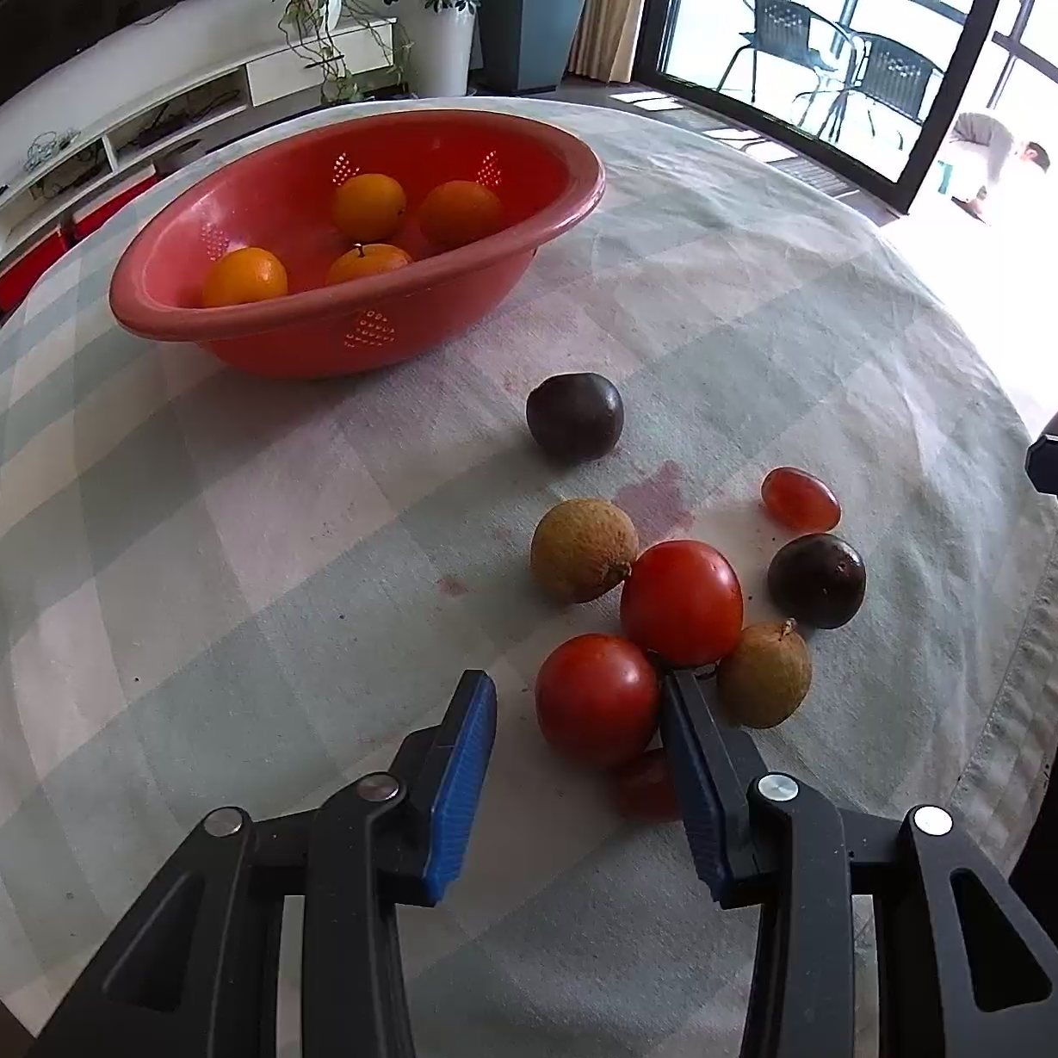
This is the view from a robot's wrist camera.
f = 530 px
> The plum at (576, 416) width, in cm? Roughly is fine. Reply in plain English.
The physical width of the plum at (576, 416) comes out to 3 cm.
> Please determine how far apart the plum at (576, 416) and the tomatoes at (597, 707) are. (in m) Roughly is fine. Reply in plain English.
Straight-line distance, the plum at (576, 416) to the tomatoes at (597, 707): 0.09 m.
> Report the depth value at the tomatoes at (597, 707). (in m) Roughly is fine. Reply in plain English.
From where the picture was taken, the tomatoes at (597, 707) is about 0.11 m away.
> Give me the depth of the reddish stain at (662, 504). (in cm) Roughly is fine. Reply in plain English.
Relative to the camera, the reddish stain at (662, 504) sits at a depth of 17 cm.
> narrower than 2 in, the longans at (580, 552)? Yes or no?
yes
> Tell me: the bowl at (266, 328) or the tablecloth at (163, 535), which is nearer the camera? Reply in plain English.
Weighing the bowl at (266, 328) against the tablecloth at (163, 535) for camera distance, the nearer is the bowl.
